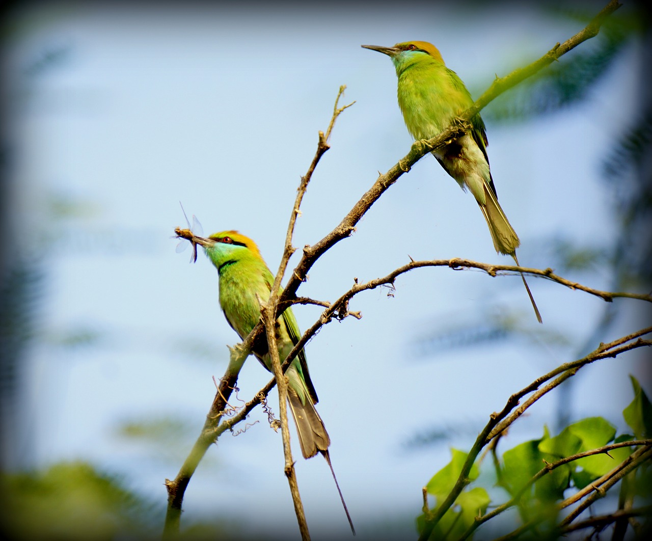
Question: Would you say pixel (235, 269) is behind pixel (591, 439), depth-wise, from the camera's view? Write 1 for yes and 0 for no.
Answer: 1

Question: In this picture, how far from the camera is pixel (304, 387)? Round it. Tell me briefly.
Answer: It's roughly 0.54 metres from the lens.

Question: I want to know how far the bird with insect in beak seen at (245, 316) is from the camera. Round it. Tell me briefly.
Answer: 0.60 metres.

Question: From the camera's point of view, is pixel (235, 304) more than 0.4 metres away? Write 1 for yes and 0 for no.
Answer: 1

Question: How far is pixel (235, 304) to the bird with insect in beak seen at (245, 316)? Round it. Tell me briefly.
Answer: About 0.01 metres apart.

